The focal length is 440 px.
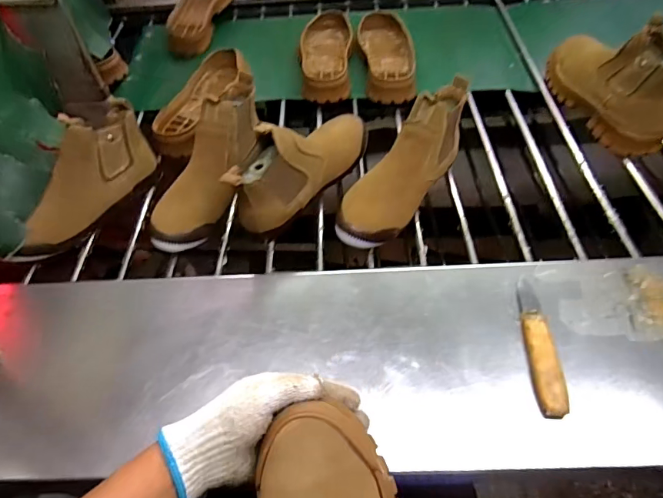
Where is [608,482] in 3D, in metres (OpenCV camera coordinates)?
(0.639, 0.543, 1.054)

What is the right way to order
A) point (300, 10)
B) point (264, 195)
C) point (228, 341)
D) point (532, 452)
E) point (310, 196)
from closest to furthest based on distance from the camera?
point (532, 452) < point (228, 341) < point (264, 195) < point (310, 196) < point (300, 10)

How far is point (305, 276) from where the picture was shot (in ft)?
1.835

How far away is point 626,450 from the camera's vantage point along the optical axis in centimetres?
42.8

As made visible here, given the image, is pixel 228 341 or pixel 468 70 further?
pixel 468 70

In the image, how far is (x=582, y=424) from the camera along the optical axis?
1.467 feet

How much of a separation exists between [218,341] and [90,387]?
224mm

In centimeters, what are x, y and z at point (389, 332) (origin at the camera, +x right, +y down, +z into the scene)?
(6.7, 9.7, 51.7)

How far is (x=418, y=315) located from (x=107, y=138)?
507 mm

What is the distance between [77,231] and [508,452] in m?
0.636

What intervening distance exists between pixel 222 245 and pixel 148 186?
19.2 centimetres

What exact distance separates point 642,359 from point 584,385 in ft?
0.258

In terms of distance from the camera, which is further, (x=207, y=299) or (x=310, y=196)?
(x=310, y=196)

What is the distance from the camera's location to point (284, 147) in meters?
0.570

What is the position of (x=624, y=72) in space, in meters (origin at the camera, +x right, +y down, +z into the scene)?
(0.455, -0.275, 0.710)

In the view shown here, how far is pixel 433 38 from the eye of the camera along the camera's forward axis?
40.11 inches

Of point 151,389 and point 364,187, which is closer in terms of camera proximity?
point 151,389

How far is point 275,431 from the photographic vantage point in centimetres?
38.3

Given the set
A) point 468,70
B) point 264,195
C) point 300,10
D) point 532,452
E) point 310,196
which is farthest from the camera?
point 300,10

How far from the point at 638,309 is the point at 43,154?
858 millimetres

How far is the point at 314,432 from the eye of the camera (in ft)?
1.201

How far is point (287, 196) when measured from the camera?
605mm

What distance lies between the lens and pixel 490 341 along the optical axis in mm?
504
